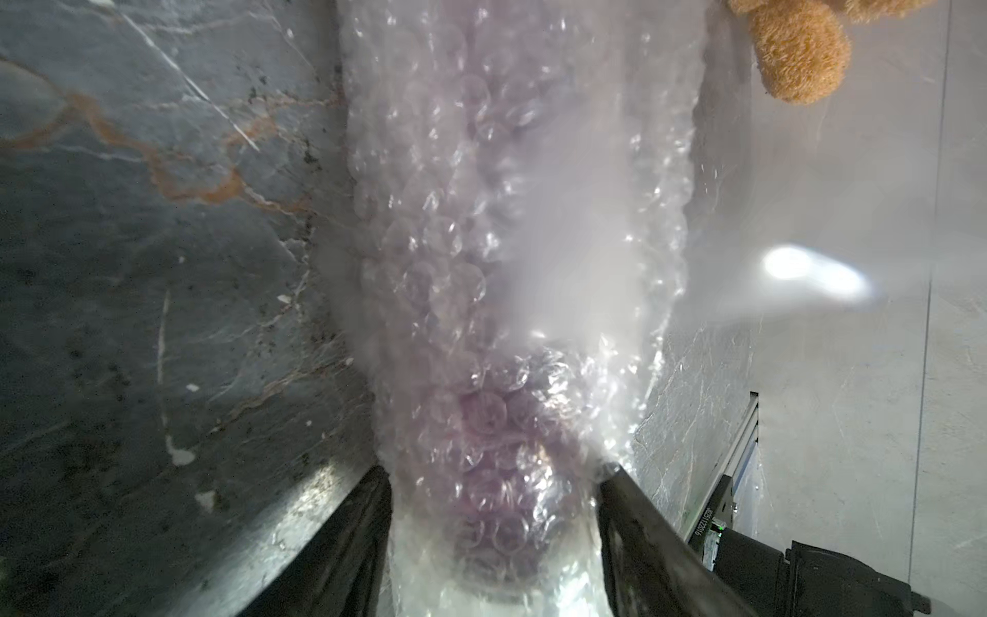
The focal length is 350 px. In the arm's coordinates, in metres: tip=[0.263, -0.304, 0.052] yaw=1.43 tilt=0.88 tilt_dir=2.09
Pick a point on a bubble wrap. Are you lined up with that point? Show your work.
Bubble wrap: pixel (518, 127)
Spot straight below the gripper: (492, 491)
Gap right in the picture ≈ -0.012 m (measured parallel to the ground, though from here the point appears right of the landing spot)
Gap up in the picture ≈ 0.083 m
Picture right, in the arm's axes = (cos(yaw), sin(yaw)) = (cos(1.43), sin(1.43)) = (0.140, 0.990)
Picture up, in the arm's axes = (-sin(yaw), cos(yaw)) = (-0.990, 0.140)
Move = gap right * picture right + gap up * picture up = -0.012 * (0.140, 0.990) + 0.083 * (-0.990, 0.140) = (-0.084, 0.000) m
Goal = tip + move = (0.263, -0.304) + (-0.084, 0.000) = (0.179, -0.304) m
Distance to move = sqrt((-0.084)^2 + 0.000^2) = 0.084 m
Lined up (within 0.02 m)? 0.084 >= 0.02, so no
